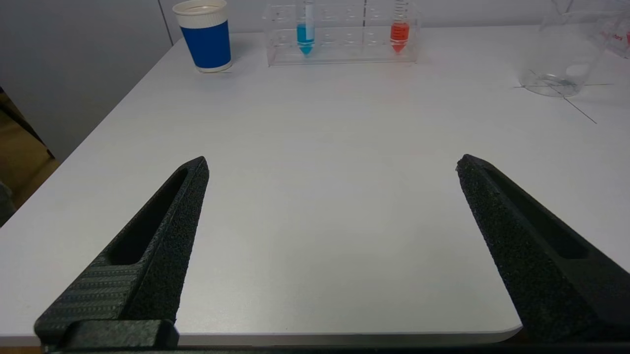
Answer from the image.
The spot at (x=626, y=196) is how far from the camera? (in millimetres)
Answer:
The spot at (x=626, y=196) sits about 280mm away.
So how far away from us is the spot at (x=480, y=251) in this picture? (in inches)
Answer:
Maybe 9.6in.
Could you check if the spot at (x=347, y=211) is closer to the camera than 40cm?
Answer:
Yes
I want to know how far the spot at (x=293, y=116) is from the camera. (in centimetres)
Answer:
The spot at (x=293, y=116) sits about 40.1cm away.
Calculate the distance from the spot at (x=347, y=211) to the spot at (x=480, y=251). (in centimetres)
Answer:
I'd say 10.8cm.
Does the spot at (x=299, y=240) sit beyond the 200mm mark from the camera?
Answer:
Yes
